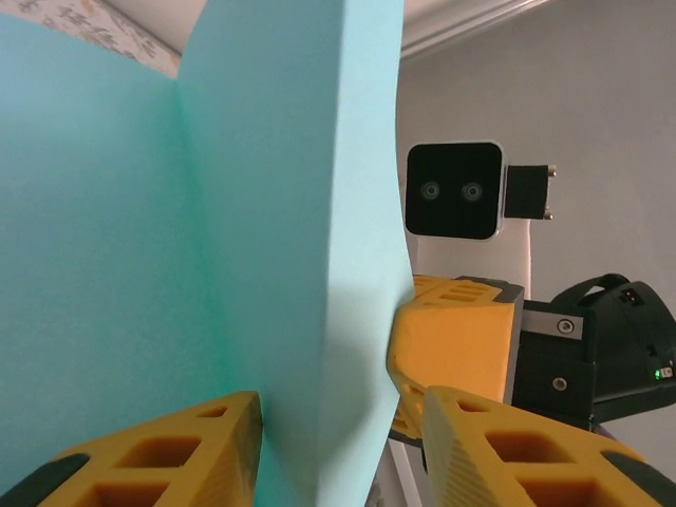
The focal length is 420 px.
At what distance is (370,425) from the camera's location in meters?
0.103

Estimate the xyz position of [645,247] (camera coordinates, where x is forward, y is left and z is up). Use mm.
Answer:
(637, -483, 9)

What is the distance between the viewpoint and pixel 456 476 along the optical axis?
0.070 meters

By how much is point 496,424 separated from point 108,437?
67 mm

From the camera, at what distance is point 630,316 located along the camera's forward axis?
21.0cm

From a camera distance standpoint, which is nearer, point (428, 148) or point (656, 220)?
point (428, 148)

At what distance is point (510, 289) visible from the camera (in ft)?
0.456

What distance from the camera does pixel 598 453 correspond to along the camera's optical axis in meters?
0.062

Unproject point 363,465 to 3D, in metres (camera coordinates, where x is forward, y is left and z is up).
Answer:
(0.106, -0.008, -0.054)

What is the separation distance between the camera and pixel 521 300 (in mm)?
133

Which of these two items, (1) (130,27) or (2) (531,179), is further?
(1) (130,27)

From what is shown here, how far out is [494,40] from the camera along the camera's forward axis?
735mm

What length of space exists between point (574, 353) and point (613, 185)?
63.1 centimetres

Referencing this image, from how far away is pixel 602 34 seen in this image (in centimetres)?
66.7

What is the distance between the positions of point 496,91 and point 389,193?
0.753 metres

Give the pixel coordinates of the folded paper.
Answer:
(211, 264)

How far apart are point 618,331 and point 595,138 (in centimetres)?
58.7

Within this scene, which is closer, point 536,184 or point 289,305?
point 289,305
